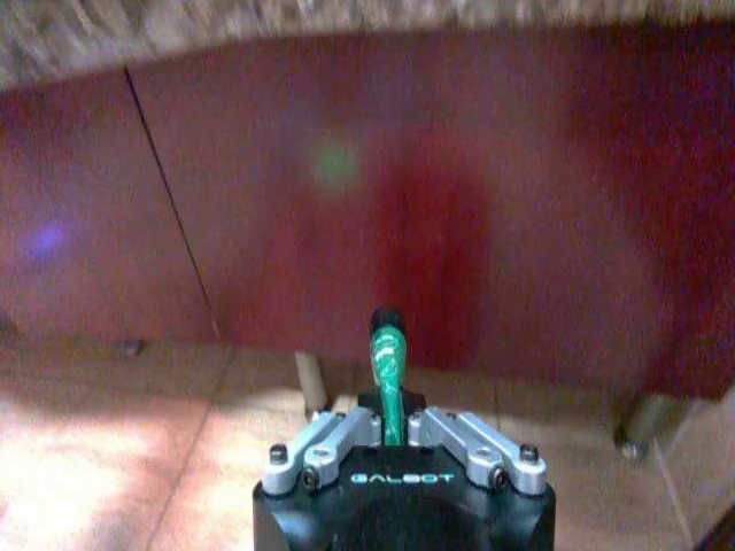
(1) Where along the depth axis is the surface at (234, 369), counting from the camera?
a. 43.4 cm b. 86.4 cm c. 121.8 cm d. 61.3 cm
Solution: b. 86.4 cm
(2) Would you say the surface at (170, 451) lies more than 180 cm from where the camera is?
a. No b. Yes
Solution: a. No
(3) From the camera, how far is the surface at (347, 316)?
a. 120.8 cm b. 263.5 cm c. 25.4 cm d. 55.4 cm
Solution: d. 55.4 cm
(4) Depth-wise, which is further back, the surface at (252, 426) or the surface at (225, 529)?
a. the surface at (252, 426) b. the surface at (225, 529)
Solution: a. the surface at (252, 426)
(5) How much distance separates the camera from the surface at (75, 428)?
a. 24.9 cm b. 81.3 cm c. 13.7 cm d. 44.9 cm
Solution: b. 81.3 cm
